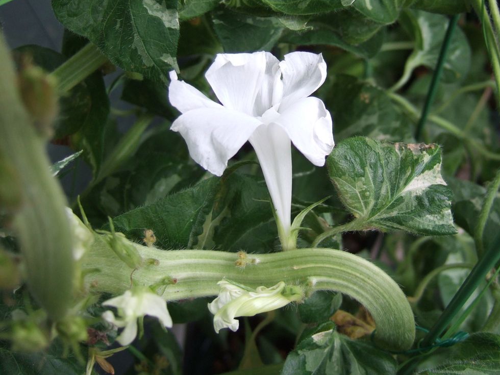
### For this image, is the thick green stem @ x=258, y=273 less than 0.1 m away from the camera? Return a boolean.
false

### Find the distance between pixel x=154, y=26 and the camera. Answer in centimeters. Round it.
around 24 cm

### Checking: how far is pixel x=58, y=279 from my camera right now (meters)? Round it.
around 0.16 m

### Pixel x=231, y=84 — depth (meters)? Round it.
around 0.22 m

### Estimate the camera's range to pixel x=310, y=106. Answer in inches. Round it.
around 9 in

